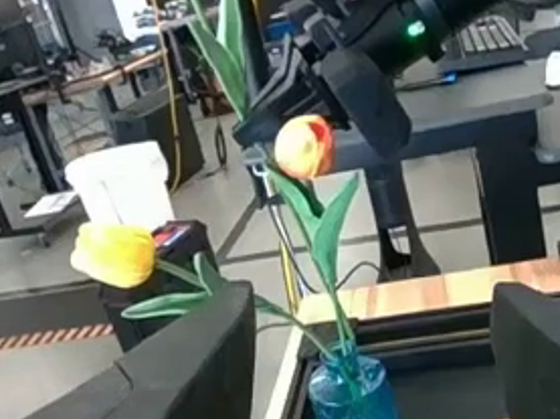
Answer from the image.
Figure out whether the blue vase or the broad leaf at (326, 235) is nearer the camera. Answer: the broad leaf
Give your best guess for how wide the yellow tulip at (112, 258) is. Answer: About 4.3 cm.
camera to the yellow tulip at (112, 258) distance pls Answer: 35.3 cm or so.
